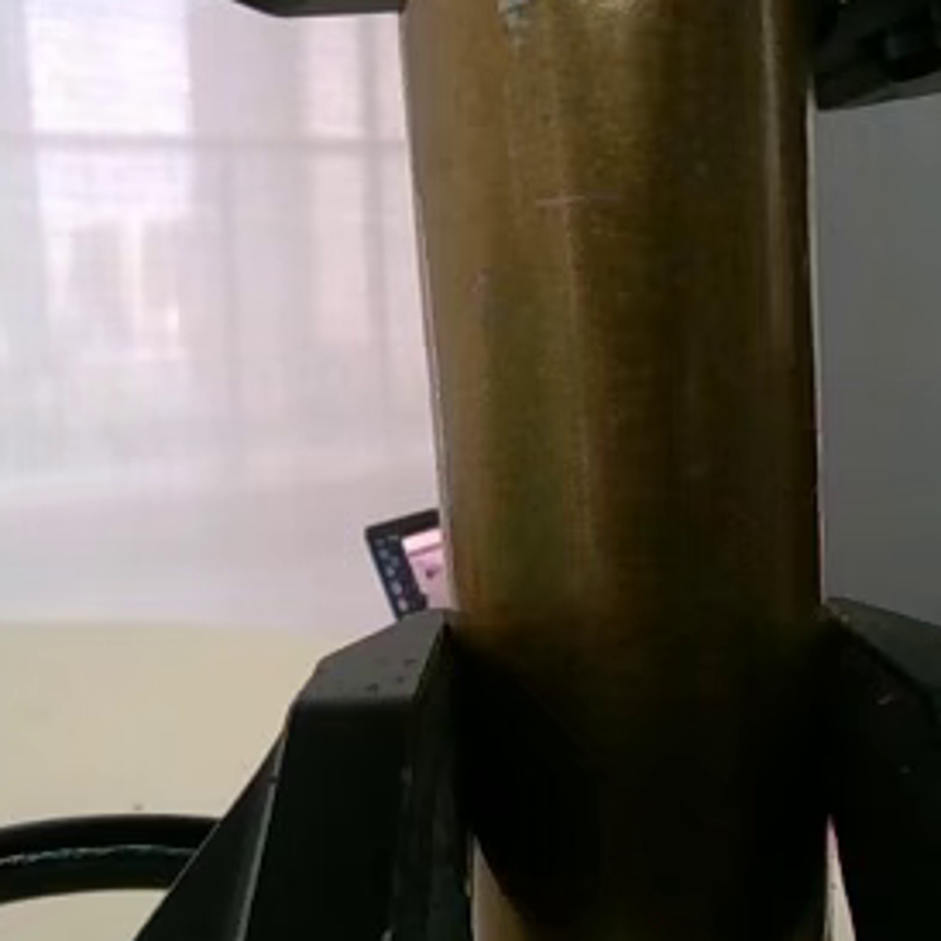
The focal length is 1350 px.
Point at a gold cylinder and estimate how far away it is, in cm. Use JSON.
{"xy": [602, 46], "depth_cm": 8.1}
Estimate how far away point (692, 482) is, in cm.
8.5
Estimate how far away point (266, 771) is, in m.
0.075
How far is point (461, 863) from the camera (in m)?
0.088
